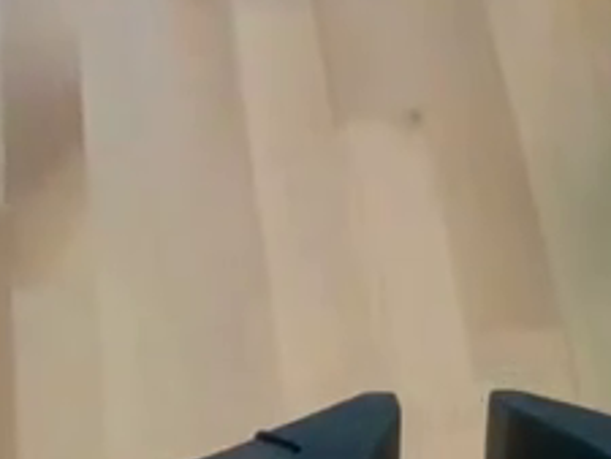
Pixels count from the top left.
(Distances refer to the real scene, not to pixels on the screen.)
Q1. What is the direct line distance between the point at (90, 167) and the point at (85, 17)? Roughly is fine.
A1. 10 centimeters

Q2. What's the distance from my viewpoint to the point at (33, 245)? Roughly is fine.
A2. 50 centimeters

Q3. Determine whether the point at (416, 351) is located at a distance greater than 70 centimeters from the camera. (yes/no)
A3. no

